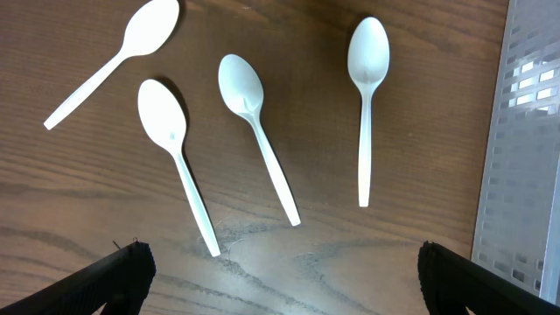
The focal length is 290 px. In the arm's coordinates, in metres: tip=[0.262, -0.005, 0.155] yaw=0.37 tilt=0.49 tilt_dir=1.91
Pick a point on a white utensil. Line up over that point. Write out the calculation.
White utensil: at (152, 22)
Going straight down, the gripper lands at: (278, 200)
Gap right in the picture ≈ -0.114 m
Gap up in the picture ≈ 0.161 m
Picture right, in the arm's axes = (cos(yaw), sin(yaw)) = (cos(0.37), sin(0.37)) = (0.932, 0.362)
Picture up, in the arm's axes = (-sin(yaw), cos(yaw)) = (-0.362, 0.932)
Move = gap right · picture right + gap up · picture up = -0.114 · (0.932, 0.362) + 0.161 · (-0.362, 0.932) = (-0.165, 0.109) m
Target = tip + move = (0.262, -0.005) + (-0.165, 0.109) = (0.097, 0.104) m
Length of the move = √((-0.165)² + 0.109²) = 0.198 m
Lined up before the move (within 0.02 m)? 0.198 ≥ 0.02, so no
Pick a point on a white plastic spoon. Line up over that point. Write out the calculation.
White plastic spoon: at (368, 51)
Going straight down, the gripper lands at: (278, 200)
Gap right in the picture ≈ 0.079 m
Gap up in the picture ≈ 0.135 m
Picture right, in the arm's axes = (cos(yaw), sin(yaw)) = (cos(0.37), sin(0.37)) = (0.932, 0.362)
Picture up, in the arm's axes = (-sin(yaw), cos(yaw)) = (-0.362, 0.932)
Move = gap right · picture right + gap up · picture up = 0.079 · (0.932, 0.362) + 0.135 · (-0.362, 0.932) = (0.025, 0.154) m
Target = tip + move = (0.262, -0.005) + (0.025, 0.154) = (0.287, 0.149) m
Length of the move = √(0.025² + 0.154²) = 0.156 m
Lined up before the move (within 0.02 m)? 0.156 ≥ 0.02, so no
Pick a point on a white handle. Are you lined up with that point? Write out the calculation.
White handle: at (193, 196)
Going straight down, the gripper lands at: (278, 200)
Gap right in the picture ≈ -0.078 m
Gap up in the picture ≈ 0.004 m
Picture right, in the arm's axes = (cos(yaw), sin(yaw)) = (cos(0.37), sin(0.37)) = (0.932, 0.362)
Picture up, in the arm's axes = (-sin(yaw), cos(yaw)) = (-0.362, 0.932)
Move = gap right · picture right + gap up · picture up = -0.078 · (0.932, 0.362) + 0.004 · (-0.362, 0.932) = (-0.074, -0.025) m
Target = tip + move = (0.262, -0.005) + (-0.074, -0.025) = (0.188, -0.030) m
Length of the move = √((-0.074)² + (-0.025)²) = 0.078 m
Lined up (within 0.02 m)? 0.078 ≥ 0.02, so no
